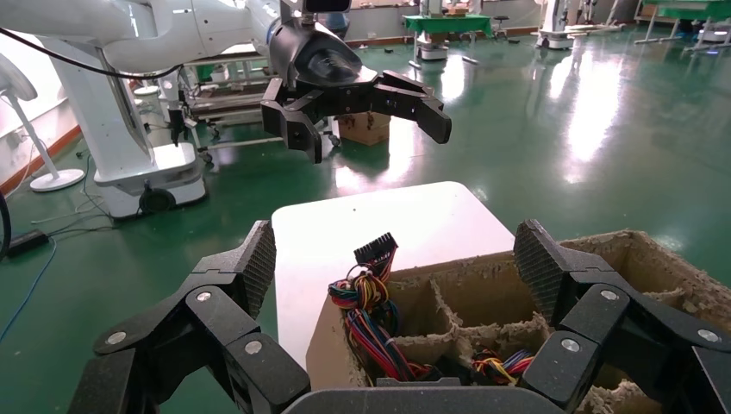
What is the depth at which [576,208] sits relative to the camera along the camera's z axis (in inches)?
87.80

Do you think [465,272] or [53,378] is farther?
[53,378]

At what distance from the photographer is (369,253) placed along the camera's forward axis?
0.441 meters

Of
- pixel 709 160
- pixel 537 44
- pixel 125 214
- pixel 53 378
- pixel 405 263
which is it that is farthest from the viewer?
pixel 537 44

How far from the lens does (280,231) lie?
952 mm

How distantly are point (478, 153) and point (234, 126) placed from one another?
2173 millimetres

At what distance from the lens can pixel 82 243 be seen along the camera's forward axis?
207.4cm

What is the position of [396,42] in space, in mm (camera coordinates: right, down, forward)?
(467, -2720, 6051)

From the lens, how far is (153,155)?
228.6cm

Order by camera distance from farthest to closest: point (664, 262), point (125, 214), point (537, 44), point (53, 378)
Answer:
point (537, 44) > point (125, 214) > point (53, 378) > point (664, 262)

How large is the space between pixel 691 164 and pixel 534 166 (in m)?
1.141

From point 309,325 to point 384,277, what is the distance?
0.334m

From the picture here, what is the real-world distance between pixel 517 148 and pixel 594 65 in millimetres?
3082

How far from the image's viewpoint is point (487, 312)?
0.476 meters

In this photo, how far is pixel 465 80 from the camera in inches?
173.85

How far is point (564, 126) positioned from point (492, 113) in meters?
0.631

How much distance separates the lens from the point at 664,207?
2242 millimetres

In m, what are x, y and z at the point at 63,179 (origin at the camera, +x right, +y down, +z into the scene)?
(-2.199, -0.226, 2.686)

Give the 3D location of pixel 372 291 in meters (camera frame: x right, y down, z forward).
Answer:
(0.005, 0.085, 0.399)

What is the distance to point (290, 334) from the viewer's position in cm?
68.2

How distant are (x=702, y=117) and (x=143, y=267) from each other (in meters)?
4.563

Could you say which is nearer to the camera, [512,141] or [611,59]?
[512,141]

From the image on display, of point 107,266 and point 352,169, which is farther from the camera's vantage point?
point 352,169
